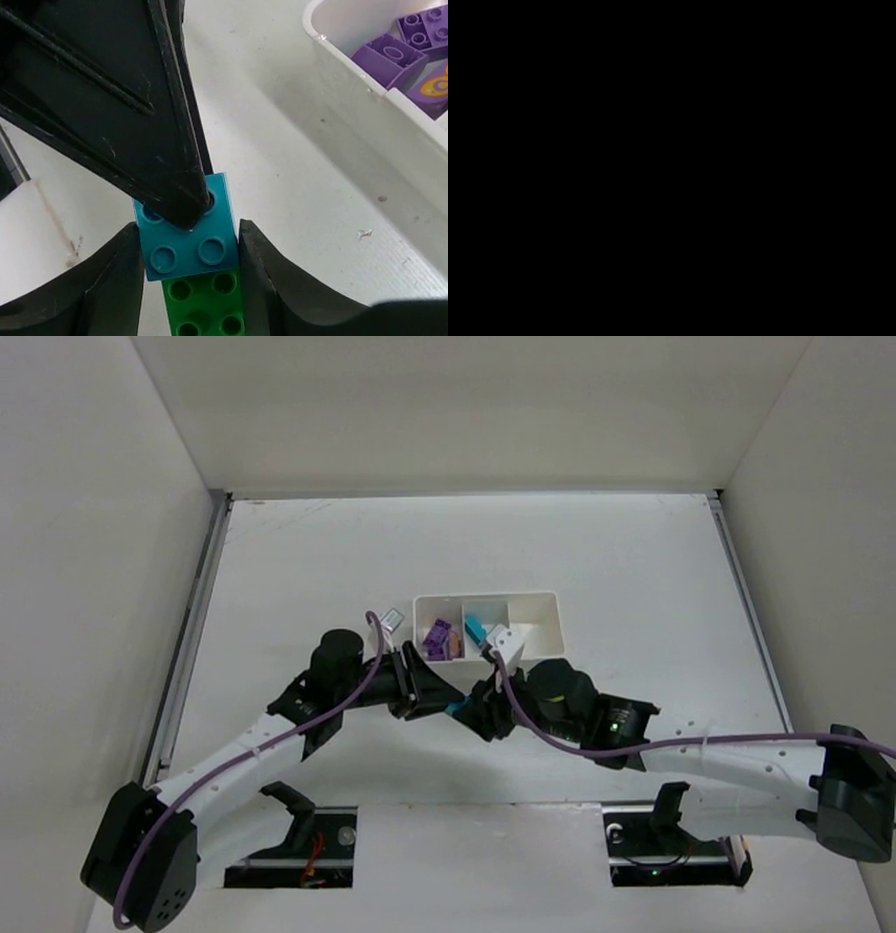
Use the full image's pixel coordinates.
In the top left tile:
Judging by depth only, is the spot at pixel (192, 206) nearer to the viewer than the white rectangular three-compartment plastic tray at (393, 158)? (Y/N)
Y.

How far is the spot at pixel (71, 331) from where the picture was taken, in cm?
The depth is 6.5cm.

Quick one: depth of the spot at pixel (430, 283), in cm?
26.5cm from the camera.

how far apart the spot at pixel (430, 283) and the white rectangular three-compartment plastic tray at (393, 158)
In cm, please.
8.3cm

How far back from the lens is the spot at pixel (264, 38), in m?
0.344m or so.

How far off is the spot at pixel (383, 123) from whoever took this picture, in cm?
Roughly 24.1cm.

